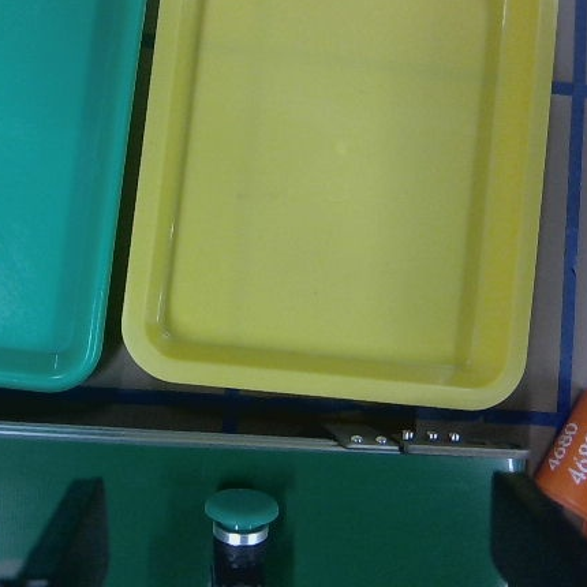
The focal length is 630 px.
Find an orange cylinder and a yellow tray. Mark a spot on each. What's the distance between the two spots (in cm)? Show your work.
Orange cylinder: at (586, 467), depth ~ 41.6 cm
Yellow tray: at (336, 231), depth ~ 43.3 cm
Difference in the image plane ~ 22.5 cm
Depth difference = 43.3 - 41.6 = 1.7 cm
Total distance = sqrt(difference in the image plane**2 + depth difference**2) = sqrt(22.5**2 + 1.7**2) = 22.6 cm
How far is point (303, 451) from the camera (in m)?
0.359
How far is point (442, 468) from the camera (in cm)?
36.8
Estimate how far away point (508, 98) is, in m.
0.442
